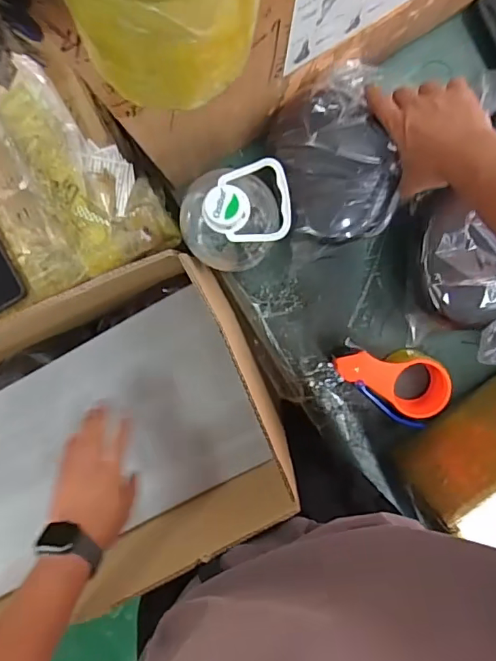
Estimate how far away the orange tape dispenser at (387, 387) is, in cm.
70.6
